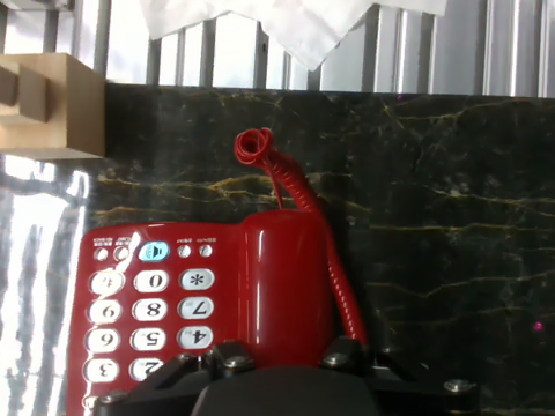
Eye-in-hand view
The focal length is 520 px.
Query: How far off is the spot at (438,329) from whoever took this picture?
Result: 36.8 centimetres.
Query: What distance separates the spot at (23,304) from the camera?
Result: 39.3 centimetres.
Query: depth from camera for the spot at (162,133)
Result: 38.9 centimetres.
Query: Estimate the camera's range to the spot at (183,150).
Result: 38.7 centimetres.
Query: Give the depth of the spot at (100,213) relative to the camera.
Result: 39.0 centimetres.
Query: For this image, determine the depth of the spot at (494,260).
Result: 36.6 centimetres.
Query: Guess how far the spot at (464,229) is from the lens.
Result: 36.8 centimetres.
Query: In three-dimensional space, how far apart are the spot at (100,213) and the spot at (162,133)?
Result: 7.5 centimetres.
